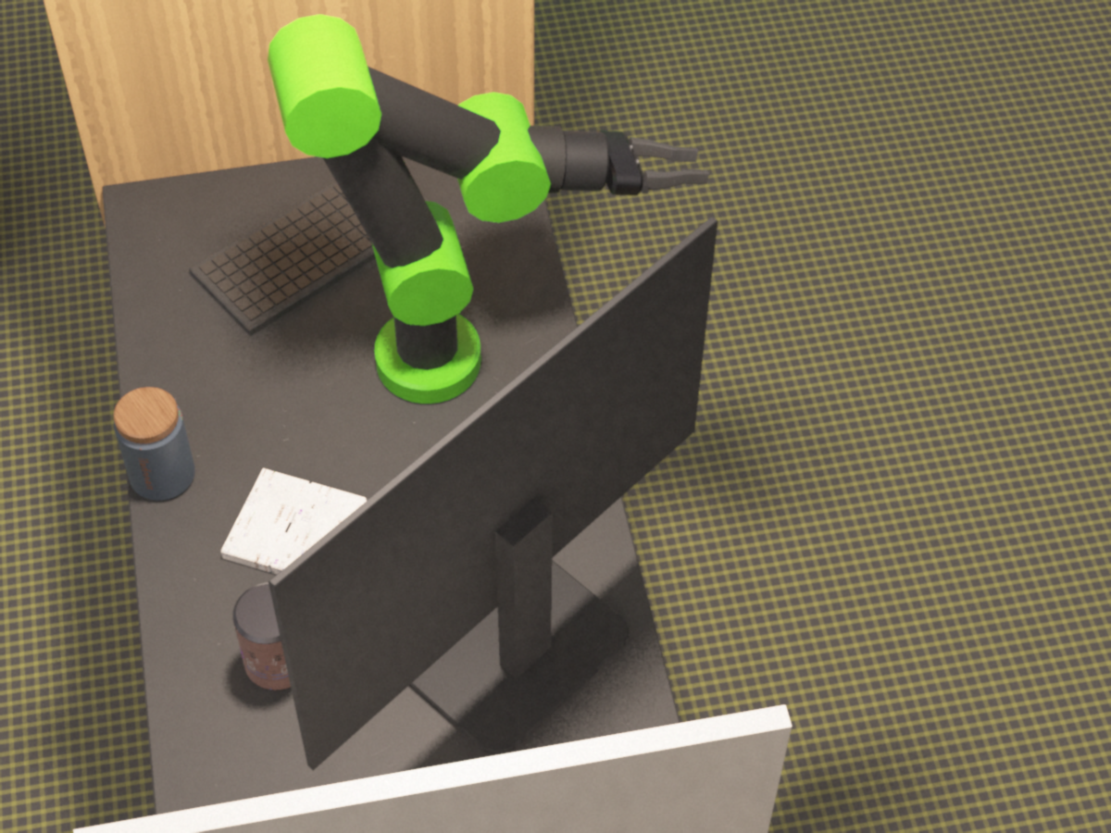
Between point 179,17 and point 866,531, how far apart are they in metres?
1.388

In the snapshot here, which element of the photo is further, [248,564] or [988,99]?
[988,99]

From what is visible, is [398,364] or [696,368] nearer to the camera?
[696,368]

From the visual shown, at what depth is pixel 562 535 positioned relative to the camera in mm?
2072

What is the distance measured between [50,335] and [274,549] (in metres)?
1.289

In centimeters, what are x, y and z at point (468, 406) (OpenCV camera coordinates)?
(-10.4, -1.2, 236.5)

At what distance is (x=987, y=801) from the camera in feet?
9.423

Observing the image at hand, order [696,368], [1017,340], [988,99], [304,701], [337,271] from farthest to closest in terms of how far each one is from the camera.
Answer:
1. [988,99]
2. [1017,340]
3. [337,271]
4. [696,368]
5. [304,701]

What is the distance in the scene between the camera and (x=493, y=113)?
7.088ft

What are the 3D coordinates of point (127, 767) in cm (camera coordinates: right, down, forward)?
(-62.6, 51.4, 289.4)

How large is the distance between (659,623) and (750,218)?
849 mm

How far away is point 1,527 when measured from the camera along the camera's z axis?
313.6cm

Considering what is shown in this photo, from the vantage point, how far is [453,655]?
7.074ft

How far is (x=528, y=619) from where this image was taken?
2.064 meters

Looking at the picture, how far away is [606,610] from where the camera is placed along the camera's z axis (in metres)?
2.191

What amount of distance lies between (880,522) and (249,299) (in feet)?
3.888

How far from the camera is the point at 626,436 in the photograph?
2.045 m
